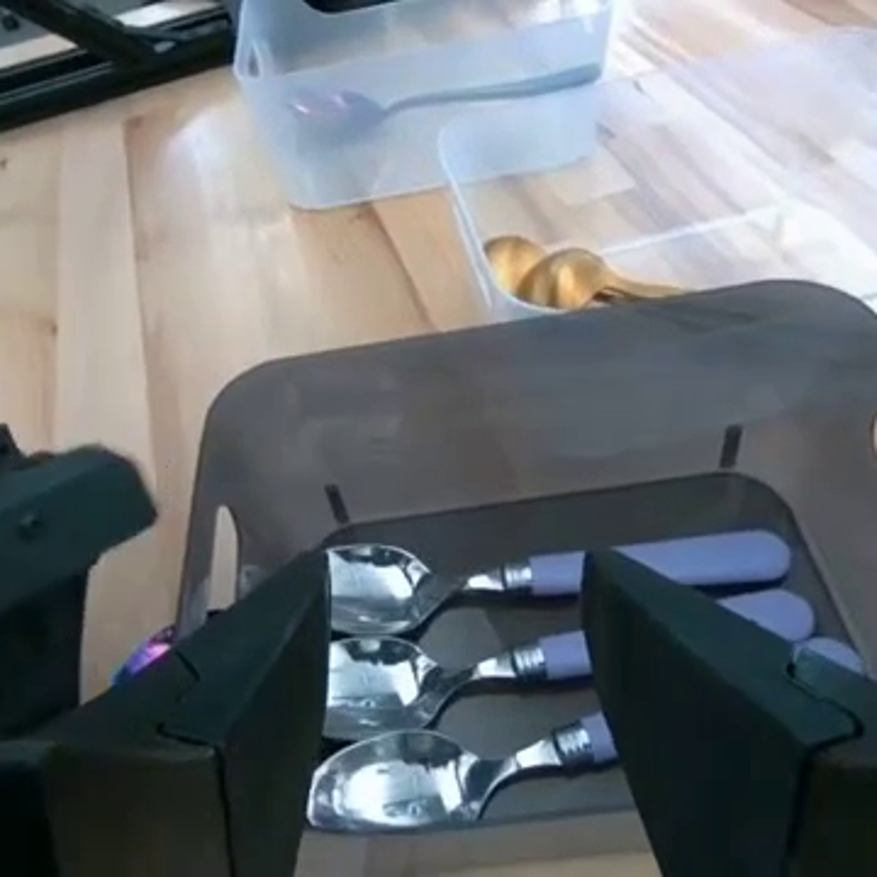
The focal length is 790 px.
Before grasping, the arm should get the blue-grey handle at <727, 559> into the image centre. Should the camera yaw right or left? right
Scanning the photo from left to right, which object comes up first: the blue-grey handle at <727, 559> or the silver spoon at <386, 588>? the silver spoon
